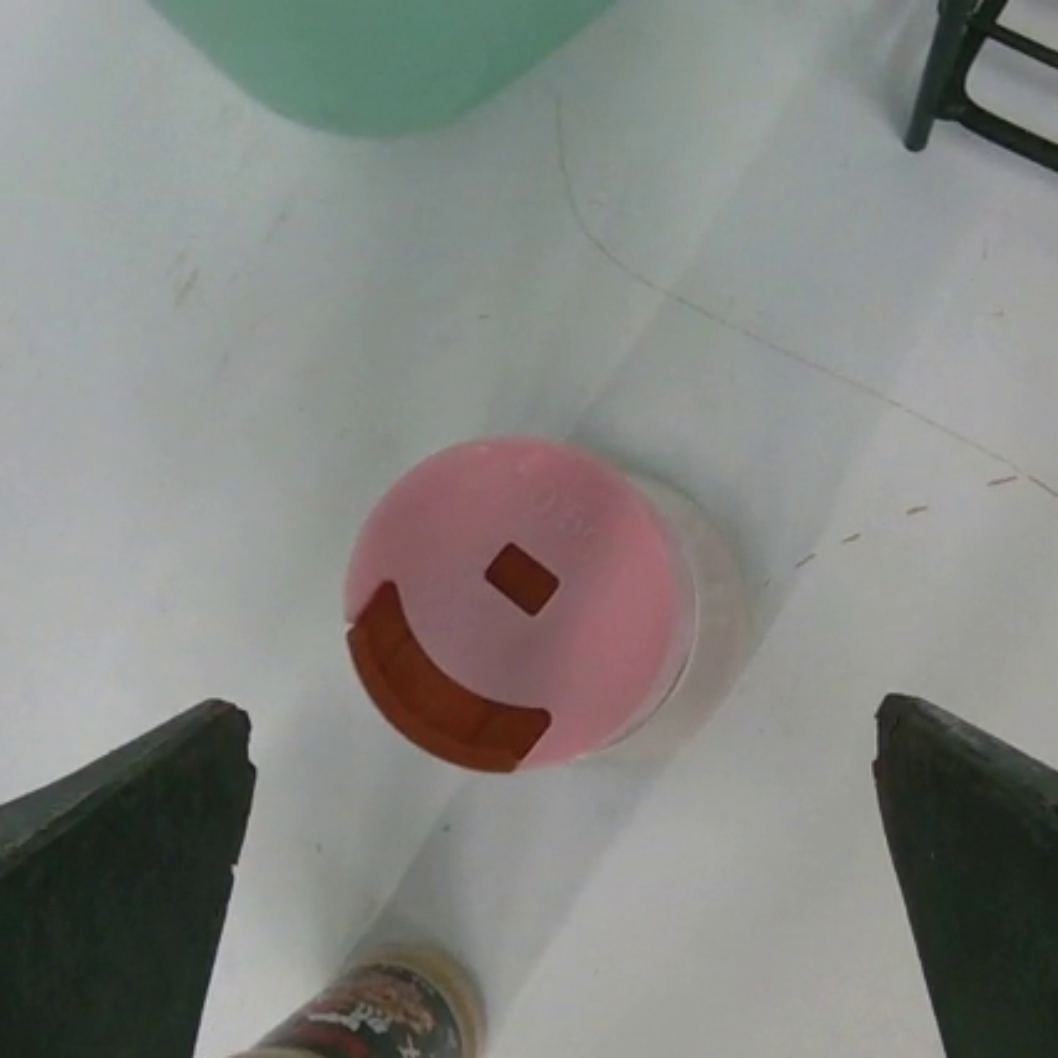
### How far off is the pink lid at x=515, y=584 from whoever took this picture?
5.7 in.

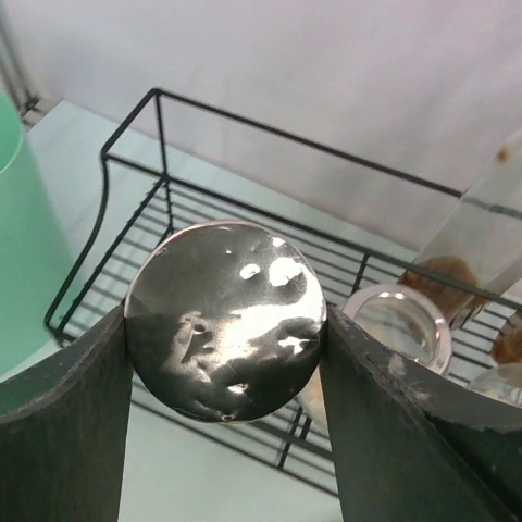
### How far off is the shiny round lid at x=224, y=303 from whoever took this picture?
5.0 in.

